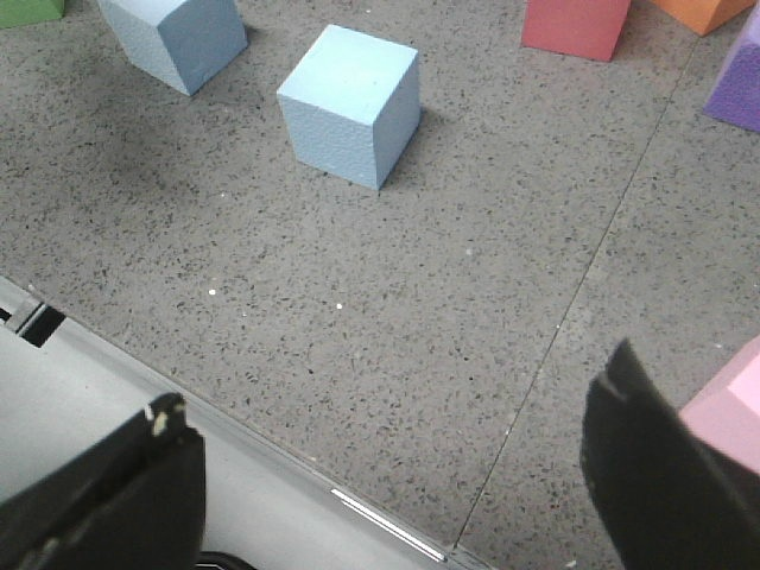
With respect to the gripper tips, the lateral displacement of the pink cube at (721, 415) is 138 millimeters right.
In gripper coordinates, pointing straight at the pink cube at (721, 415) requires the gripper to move down.
